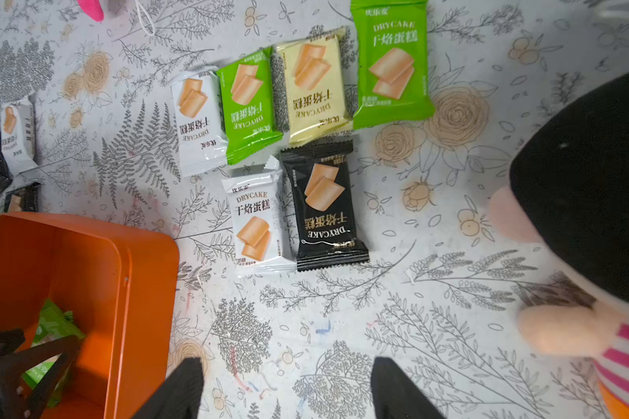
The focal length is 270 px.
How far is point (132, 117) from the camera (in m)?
0.281
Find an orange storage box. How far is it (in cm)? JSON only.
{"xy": [101, 267], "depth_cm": 28.9}
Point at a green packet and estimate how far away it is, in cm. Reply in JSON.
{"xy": [389, 15], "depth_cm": 18.0}
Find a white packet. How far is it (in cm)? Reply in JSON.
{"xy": [254, 191], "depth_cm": 21.4}
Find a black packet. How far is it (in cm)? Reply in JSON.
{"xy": [331, 246], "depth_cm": 19.3}
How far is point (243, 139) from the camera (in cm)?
21.8
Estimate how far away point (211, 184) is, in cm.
24.6
